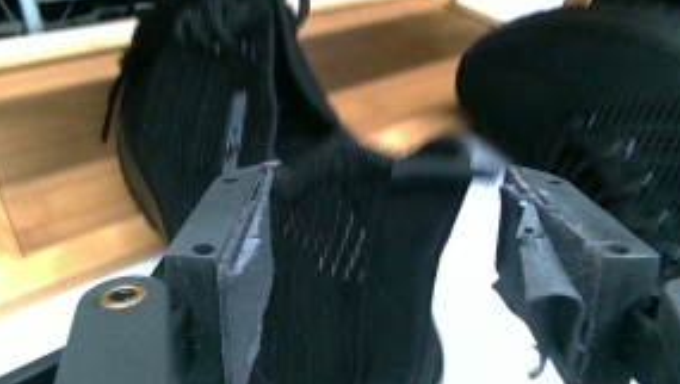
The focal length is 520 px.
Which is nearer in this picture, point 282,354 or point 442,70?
point 282,354

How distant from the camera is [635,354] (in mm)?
72

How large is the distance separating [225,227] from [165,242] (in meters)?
0.162

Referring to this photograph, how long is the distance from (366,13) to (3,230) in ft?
1.190

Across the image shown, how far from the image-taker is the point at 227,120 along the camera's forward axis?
192mm

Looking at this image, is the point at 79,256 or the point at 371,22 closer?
the point at 79,256

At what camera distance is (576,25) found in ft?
0.851

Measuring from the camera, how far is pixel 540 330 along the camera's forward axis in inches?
3.33

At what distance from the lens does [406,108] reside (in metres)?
0.356

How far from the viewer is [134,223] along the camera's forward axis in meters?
0.241

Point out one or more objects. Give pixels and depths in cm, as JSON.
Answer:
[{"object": "bottom shelf", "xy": [63, 168], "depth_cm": 27.4}]

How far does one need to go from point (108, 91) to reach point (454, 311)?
258 millimetres

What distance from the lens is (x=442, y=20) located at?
0.494m

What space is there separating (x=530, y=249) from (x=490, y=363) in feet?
0.449

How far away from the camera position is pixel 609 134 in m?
0.235

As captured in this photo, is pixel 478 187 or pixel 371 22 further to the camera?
pixel 371 22

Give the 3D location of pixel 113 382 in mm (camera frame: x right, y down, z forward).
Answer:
(-23, 19, 52)

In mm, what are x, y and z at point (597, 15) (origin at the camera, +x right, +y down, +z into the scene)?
(130, -89, 257)
